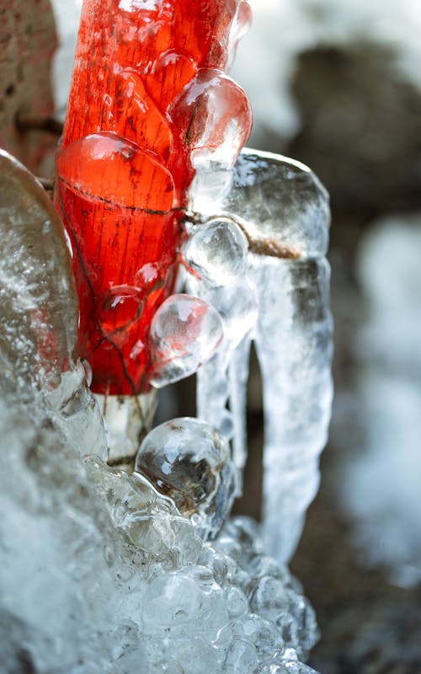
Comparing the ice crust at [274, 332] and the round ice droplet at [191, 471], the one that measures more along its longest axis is the ice crust.
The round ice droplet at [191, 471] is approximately 2.7 cm in width.
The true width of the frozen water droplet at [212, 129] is 2.5 cm.
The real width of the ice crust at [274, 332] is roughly 3.8 cm.
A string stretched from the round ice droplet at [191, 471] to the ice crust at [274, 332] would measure 6.9 cm.
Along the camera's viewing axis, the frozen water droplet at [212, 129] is 35.0 cm out.
